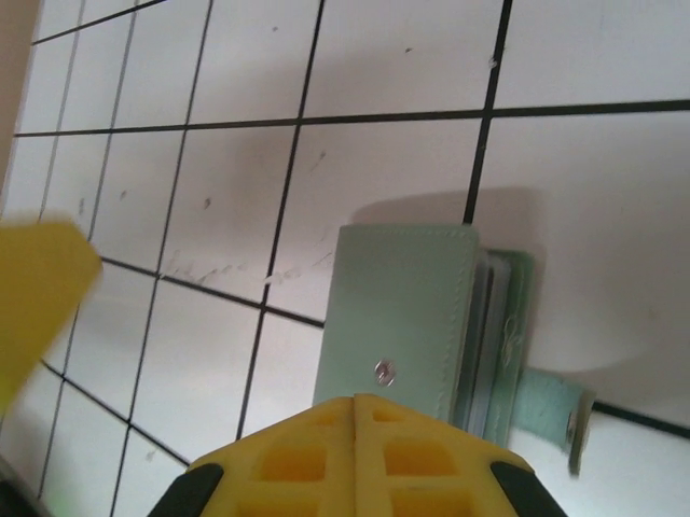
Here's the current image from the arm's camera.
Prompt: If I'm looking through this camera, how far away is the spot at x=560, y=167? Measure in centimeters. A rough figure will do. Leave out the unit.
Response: 15

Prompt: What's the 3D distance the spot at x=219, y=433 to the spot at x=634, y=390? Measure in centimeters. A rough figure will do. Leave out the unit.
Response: 20

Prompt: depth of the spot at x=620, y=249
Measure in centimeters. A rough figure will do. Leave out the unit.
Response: 14

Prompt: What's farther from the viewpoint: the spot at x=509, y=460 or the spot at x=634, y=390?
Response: spot at x=634, y=390

